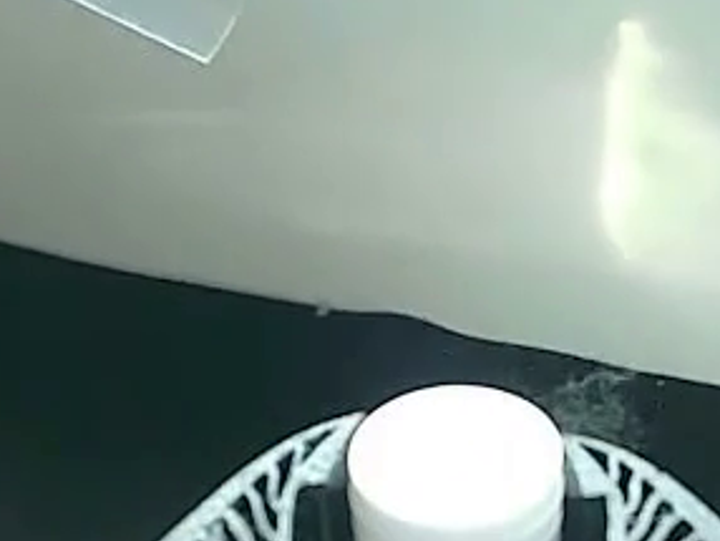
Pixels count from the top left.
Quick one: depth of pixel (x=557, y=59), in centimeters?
~40.9 cm

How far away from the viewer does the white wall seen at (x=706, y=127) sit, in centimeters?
~39.9 cm

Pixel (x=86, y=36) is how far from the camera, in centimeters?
~52.7 cm

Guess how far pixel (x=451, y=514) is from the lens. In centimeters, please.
~11.2 cm

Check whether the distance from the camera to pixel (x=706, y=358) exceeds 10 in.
yes

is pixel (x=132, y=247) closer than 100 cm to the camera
yes

